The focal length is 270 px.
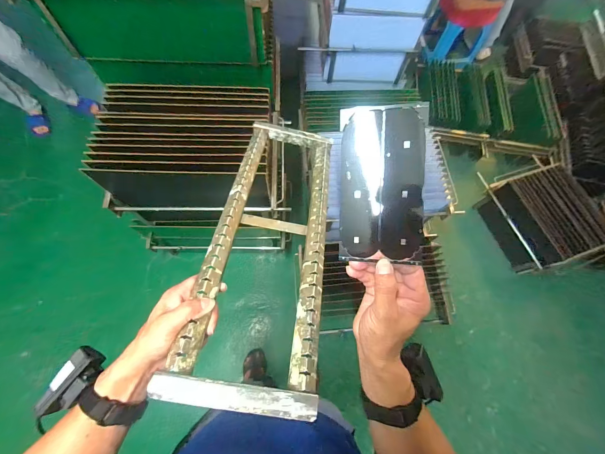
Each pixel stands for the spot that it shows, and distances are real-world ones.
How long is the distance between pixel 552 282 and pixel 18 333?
2.871 m

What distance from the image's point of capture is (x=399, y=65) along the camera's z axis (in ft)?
4.686

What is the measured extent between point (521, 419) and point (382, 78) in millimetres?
1902

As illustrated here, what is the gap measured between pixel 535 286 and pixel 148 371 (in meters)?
1.974

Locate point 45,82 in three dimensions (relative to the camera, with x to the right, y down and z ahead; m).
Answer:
(-1.593, -0.895, 1.688)

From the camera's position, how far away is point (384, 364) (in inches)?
12.00

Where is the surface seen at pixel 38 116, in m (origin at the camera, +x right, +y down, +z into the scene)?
(-1.737, -0.729, 1.795)

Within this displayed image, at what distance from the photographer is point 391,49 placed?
136.4cm

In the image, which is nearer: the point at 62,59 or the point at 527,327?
the point at 527,327

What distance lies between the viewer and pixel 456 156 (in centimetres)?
175.8

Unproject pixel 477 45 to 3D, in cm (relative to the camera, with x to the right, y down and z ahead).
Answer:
(118.0, -122.4, 183.7)

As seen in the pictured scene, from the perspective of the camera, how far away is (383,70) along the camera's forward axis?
57.23 inches

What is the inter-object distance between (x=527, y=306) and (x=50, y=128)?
3.239 m

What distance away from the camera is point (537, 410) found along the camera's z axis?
1.408 m

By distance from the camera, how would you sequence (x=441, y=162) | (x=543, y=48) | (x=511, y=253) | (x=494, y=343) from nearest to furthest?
1. (x=441, y=162)
2. (x=494, y=343)
3. (x=511, y=253)
4. (x=543, y=48)

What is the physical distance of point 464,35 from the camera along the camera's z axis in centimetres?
184.1

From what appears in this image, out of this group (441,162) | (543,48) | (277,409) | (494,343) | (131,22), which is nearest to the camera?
(277,409)

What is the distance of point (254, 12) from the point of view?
74.0 centimetres

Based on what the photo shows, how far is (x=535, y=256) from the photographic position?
1.446m

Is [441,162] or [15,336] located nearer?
[441,162]

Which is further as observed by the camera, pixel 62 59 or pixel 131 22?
pixel 62 59

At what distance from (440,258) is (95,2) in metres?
1.565

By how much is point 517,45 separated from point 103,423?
9.665ft
